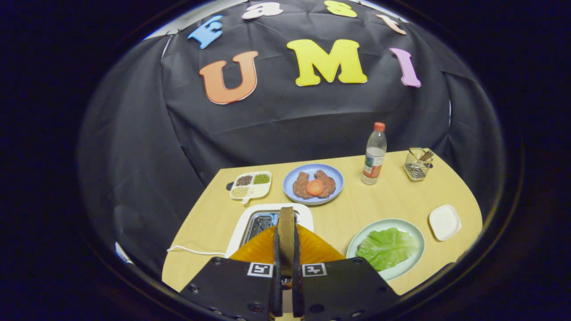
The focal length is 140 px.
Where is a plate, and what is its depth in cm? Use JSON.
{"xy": [310, 168], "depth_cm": 56.6}
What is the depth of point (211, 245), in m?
0.311
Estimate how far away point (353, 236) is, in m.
0.295
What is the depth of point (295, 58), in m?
0.506
